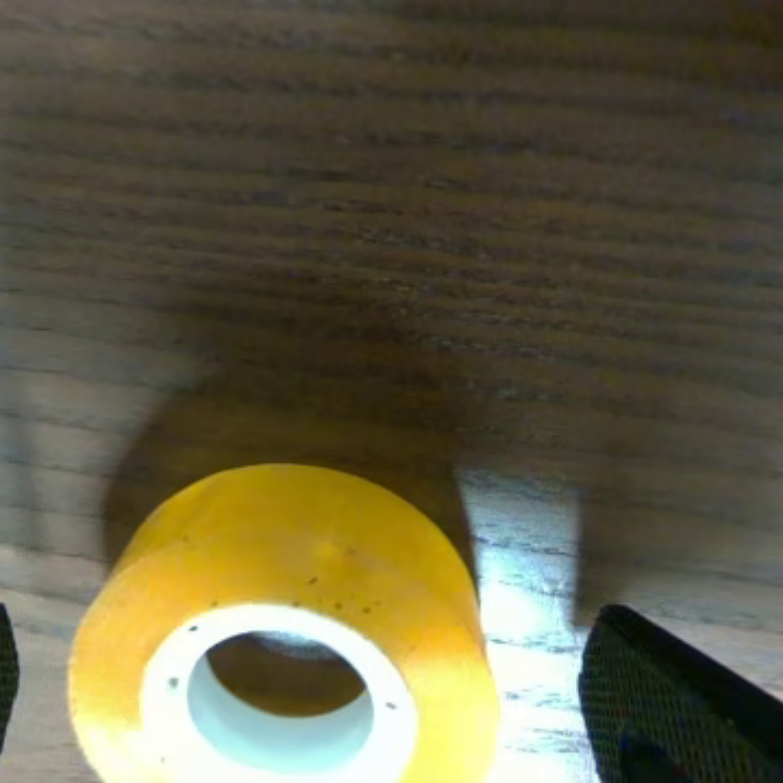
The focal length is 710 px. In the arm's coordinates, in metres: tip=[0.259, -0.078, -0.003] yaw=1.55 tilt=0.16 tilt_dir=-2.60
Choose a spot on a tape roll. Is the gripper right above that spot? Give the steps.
Tape roll: pixel (290, 551)
Going straight down, the gripper lands at: (293, 598)
Gap right in the image ≈ 0.002 m
Gap up in the image ≈ 0.019 m
Image right, in the arm's axes = (cos(yaw), sin(yaw)) = (cos(1.55), sin(1.55)) = (0.021, 1.000)
Image up, in the arm's axes = (-sin(yaw), cos(yaw)) = (-1.000, 0.021)
Move = gap right · image right + gap up · image up = 0.002 · (0.021, 1.000) + 0.019 · (-1.000, 0.021) = (-0.019, 0.002) m
Goal = tip + move = (0.259, -0.078) + (-0.019, 0.002) = (0.240, -0.076) m
Distance to move = √((-0.019)² + 0.002²) = 0.019 m
Lined up (within 0.02 m)? 0.019 < 0.02, so yes
